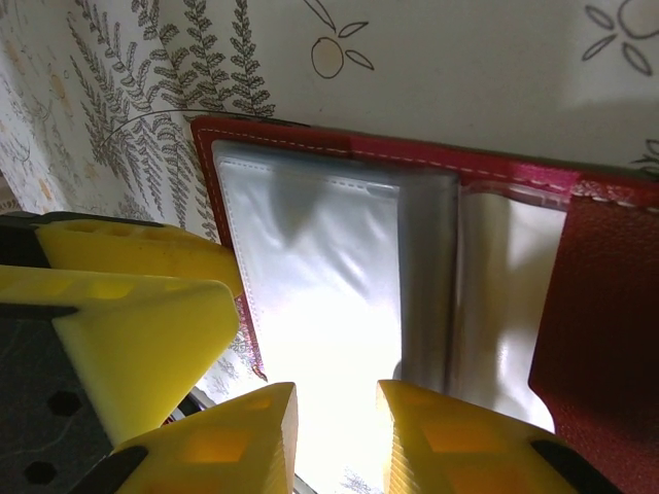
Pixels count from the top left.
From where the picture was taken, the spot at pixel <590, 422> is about 3 in away.
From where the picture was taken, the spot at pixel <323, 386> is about 5 in away.
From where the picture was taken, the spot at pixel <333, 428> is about 5 in away.
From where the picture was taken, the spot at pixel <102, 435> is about 3 in away.
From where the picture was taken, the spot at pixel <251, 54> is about 4 in away.
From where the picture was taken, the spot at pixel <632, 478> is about 3 in away.
